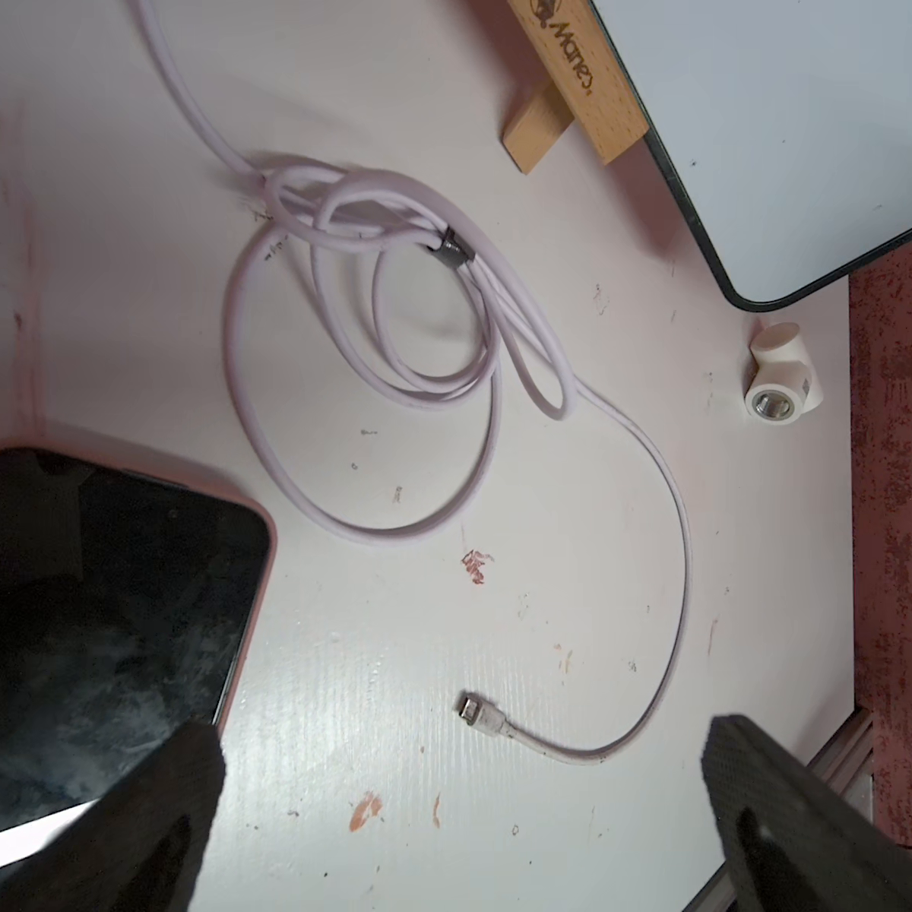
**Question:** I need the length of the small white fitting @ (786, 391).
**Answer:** 0.070 metres

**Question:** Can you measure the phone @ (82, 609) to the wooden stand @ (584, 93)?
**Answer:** 0.224 metres

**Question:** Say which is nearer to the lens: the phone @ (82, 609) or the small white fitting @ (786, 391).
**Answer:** The phone

